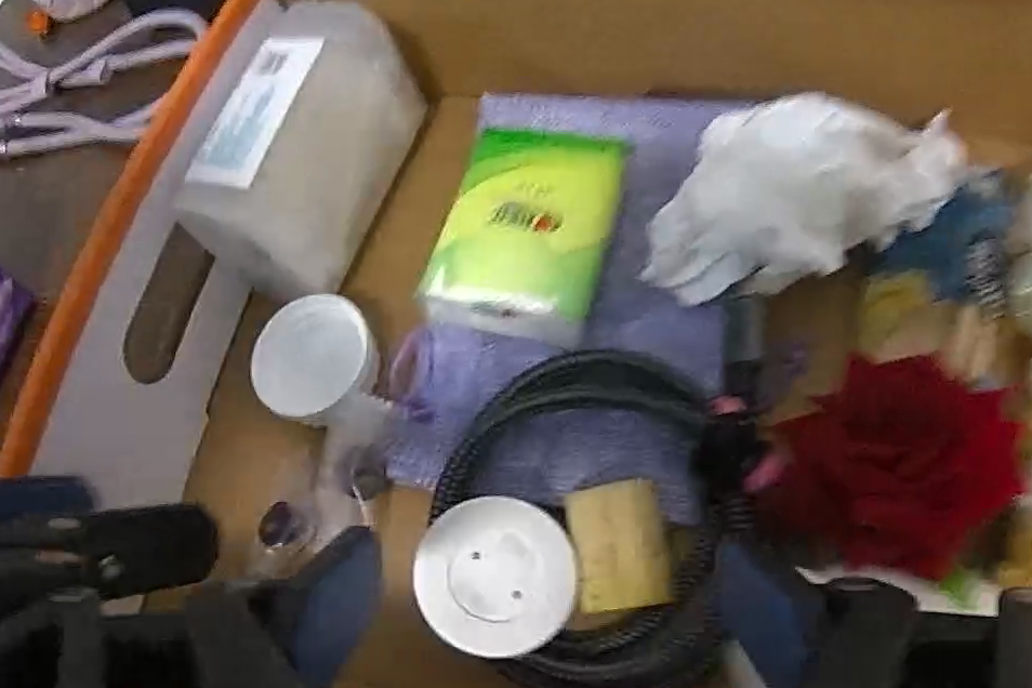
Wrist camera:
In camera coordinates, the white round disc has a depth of 19.1 centimeters.
